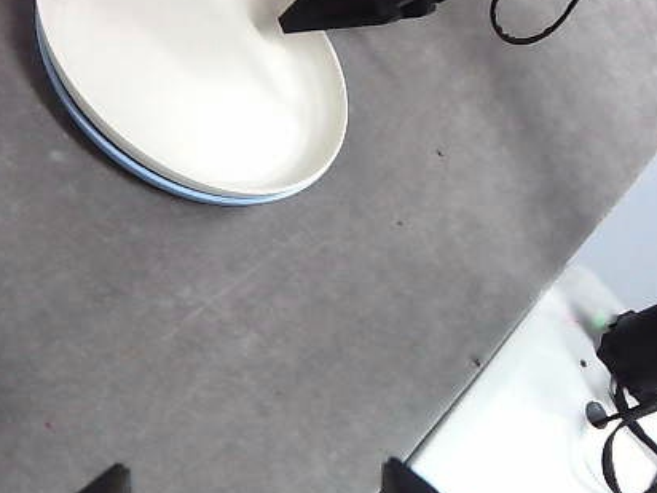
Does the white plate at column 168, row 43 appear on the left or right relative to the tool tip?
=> left
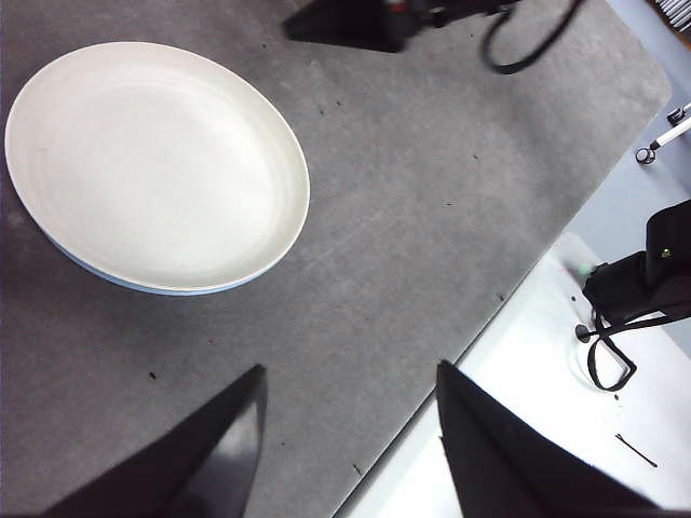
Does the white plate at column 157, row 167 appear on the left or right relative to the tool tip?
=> left
